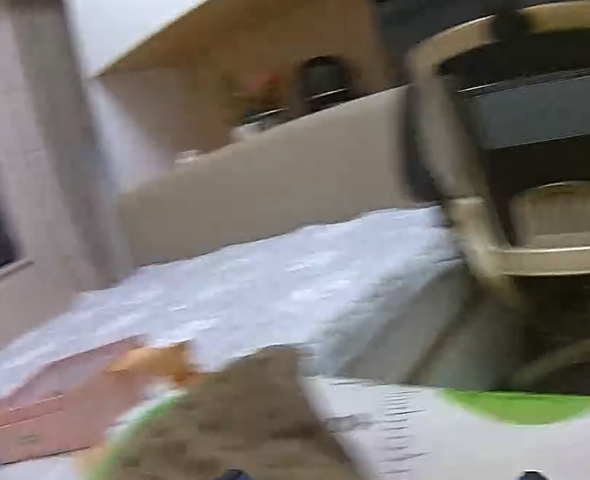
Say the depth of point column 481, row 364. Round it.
~43 in.
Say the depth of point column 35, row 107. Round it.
~104 in.
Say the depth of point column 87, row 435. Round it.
~21 in.
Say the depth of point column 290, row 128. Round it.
~63 in.
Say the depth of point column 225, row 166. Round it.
~69 in.
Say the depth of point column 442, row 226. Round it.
~43 in.
